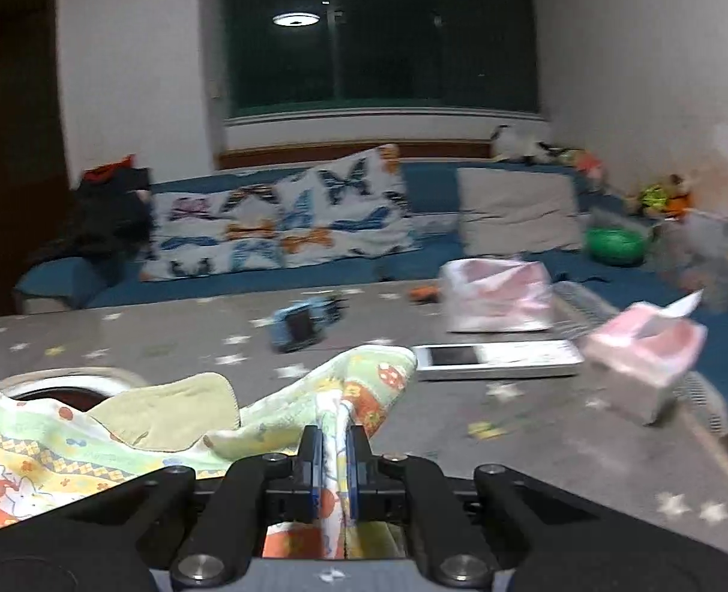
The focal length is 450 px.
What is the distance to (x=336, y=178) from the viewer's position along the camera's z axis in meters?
1.866

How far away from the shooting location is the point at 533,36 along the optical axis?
8.288ft

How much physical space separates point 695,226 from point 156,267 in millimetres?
2063

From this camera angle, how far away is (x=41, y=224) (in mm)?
1982

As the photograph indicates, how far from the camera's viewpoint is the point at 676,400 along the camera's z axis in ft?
1.073

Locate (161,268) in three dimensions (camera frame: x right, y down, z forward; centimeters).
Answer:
(-81.4, -12.3, 167.9)

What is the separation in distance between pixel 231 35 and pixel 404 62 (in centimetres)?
108.6

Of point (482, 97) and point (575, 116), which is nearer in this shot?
point (575, 116)

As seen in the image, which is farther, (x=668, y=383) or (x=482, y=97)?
(x=482, y=97)

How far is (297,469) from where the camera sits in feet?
0.318

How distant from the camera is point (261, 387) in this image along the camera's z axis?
0.385m

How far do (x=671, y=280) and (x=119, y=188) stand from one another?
2.270 metres

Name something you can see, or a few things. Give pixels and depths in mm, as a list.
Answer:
- tabletop [572,454]: 285 mm
- white handset [500,361]: 387 mm
- blue toy car [299,328]: 447 mm
- pink bag [497,298]: 462 mm
- tissue box [644,358]: 304 mm

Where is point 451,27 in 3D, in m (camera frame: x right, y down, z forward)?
(0.593, -1.745, 2.488)

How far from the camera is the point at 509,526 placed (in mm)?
67

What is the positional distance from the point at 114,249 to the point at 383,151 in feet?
3.882

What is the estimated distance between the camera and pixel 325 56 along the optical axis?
2.481m

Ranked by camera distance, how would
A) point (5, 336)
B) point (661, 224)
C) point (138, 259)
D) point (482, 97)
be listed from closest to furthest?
1. point (5, 336)
2. point (661, 224)
3. point (138, 259)
4. point (482, 97)
